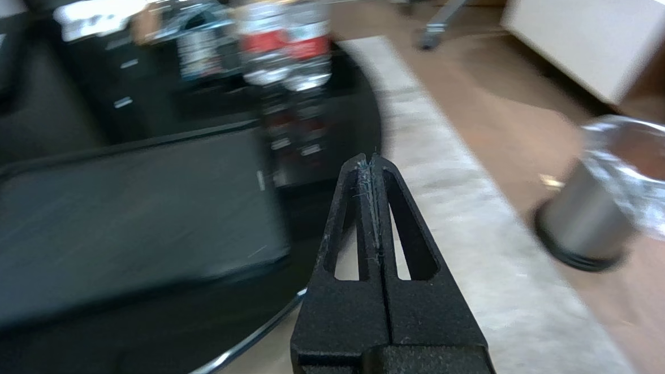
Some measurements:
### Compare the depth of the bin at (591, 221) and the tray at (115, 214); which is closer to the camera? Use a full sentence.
Comparing the bin at (591, 221) and the tray at (115, 214), the smaller distance from the camera belongs to the tray.

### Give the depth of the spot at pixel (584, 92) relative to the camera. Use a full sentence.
The spot at pixel (584, 92) has a depth from the camera of 142.5 centimetres.

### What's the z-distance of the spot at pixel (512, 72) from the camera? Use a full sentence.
The estimated depth of the spot at pixel (512, 72) from the camera is 151.9 centimetres.

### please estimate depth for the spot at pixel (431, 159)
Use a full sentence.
The estimated depth of the spot at pixel (431, 159) from the camera is 116.8 centimetres.

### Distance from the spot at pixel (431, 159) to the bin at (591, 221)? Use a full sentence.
The segment joining the bin at (591, 221) and the spot at pixel (431, 159) has a length of 46.8 centimetres.

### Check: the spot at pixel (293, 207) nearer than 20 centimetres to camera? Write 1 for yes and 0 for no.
0

